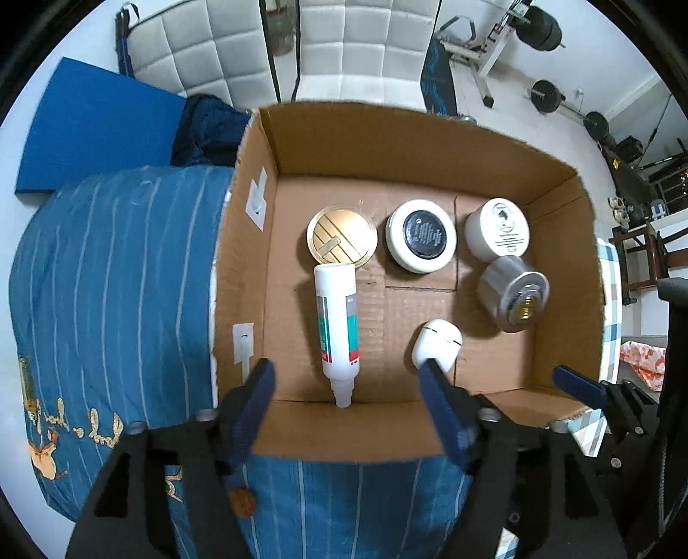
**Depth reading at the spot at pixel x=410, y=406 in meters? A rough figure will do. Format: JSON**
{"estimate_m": 0.24}

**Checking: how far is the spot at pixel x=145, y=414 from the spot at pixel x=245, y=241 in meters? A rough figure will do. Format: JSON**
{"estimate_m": 0.25}

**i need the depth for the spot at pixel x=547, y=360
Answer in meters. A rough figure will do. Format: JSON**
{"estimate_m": 0.23}

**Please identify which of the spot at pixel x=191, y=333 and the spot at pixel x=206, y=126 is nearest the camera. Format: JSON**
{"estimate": "spot at pixel x=191, y=333"}

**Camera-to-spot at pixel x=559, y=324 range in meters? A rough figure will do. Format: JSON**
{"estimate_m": 0.22}

